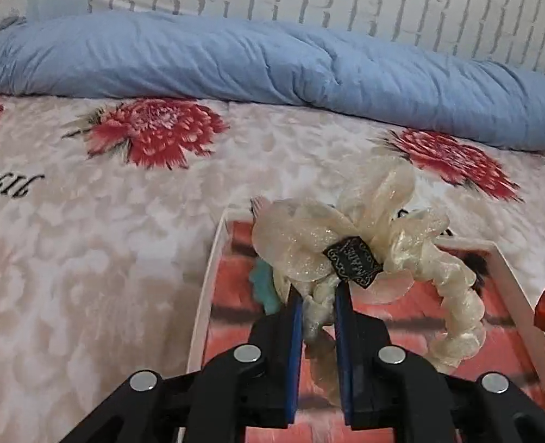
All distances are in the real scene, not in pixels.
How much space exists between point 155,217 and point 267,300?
0.172 meters

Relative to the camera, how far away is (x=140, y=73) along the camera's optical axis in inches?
24.19

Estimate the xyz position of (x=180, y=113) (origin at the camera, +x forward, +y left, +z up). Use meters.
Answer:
(0.591, 0.177, 0.199)

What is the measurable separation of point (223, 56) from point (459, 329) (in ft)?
2.184

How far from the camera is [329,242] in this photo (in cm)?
11.7

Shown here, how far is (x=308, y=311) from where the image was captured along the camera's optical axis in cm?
10.7

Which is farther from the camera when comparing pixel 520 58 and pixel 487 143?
pixel 520 58

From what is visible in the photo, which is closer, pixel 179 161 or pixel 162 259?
pixel 162 259

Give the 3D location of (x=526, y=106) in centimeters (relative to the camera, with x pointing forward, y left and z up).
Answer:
(65.1, -65.3, 30.0)

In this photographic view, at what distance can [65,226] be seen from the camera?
33.9cm

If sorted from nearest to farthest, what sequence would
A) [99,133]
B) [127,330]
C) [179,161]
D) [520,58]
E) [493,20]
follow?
[127,330]
[179,161]
[99,133]
[493,20]
[520,58]

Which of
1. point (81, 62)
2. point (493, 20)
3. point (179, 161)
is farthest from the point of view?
point (493, 20)

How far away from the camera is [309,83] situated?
2.129 feet

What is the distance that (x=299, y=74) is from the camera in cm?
64.1

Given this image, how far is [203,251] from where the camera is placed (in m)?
0.344

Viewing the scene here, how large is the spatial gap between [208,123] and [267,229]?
1.705ft

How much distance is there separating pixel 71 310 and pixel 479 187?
628mm

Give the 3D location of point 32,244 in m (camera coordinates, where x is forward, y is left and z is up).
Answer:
(0.309, 0.275, -0.028)

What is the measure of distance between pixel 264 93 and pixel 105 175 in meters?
0.381

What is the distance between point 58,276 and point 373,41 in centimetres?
84.1

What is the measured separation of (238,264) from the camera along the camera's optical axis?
0.332 m

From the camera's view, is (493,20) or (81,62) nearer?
(81,62)

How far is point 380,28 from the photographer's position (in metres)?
0.943
